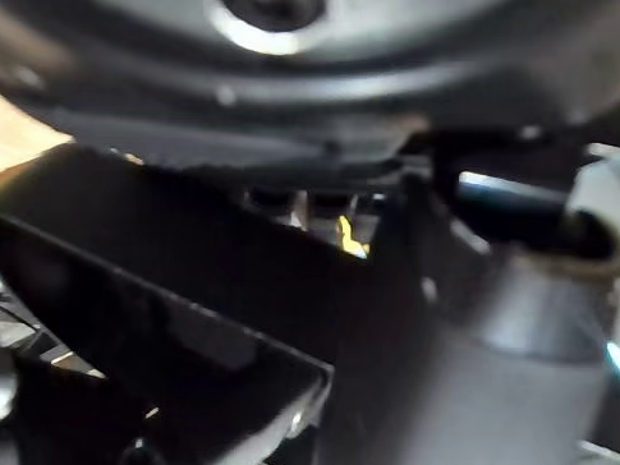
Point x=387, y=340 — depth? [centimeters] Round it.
6 centimeters
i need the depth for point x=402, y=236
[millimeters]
62 millimeters
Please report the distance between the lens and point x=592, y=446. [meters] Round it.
0.13 meters
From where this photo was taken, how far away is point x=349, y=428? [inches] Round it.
3 inches
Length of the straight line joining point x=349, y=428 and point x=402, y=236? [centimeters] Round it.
4 centimeters
